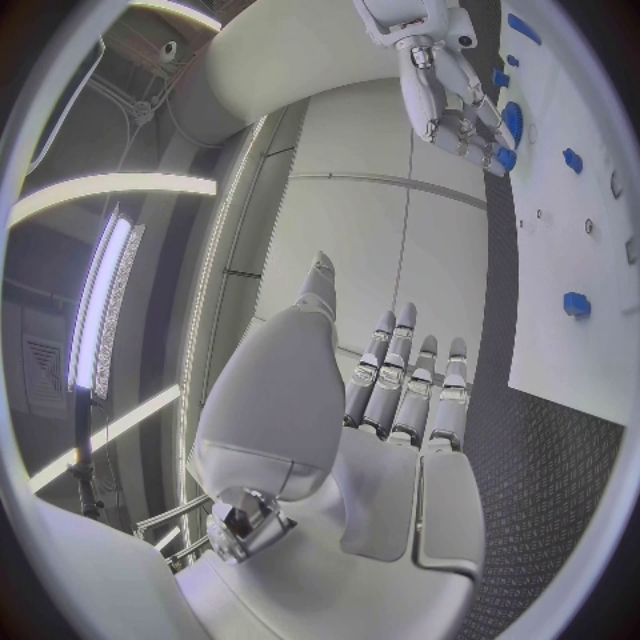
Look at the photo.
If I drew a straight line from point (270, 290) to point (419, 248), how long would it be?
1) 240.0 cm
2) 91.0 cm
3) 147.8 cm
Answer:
2
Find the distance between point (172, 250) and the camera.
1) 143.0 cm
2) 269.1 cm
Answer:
1
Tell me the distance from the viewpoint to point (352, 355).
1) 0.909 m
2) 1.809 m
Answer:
1
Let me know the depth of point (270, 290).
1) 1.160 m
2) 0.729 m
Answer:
1
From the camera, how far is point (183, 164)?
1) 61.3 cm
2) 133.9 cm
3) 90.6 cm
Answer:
2
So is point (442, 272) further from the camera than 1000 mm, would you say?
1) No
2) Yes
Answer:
1
